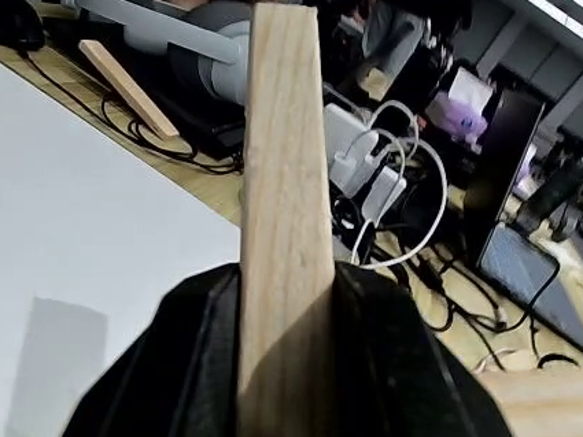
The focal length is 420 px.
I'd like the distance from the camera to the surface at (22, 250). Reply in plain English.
The surface at (22, 250) sits about 245 mm away.
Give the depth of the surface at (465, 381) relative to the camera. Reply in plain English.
Roughly 59 mm.
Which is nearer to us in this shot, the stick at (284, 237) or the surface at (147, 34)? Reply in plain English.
The stick at (284, 237) is nearer.
